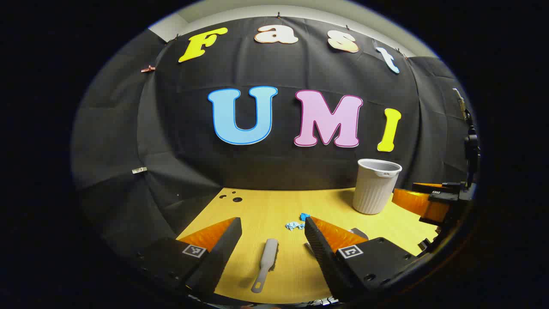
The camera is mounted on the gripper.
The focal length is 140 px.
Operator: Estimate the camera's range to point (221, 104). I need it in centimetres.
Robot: 60.5 cm
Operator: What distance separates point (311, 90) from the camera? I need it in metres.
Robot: 0.571 m
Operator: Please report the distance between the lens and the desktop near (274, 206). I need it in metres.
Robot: 0.658 m
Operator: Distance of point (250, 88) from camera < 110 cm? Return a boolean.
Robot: true
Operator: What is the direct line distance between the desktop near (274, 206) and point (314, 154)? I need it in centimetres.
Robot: 36.9 cm
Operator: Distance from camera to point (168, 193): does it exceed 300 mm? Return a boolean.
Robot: true
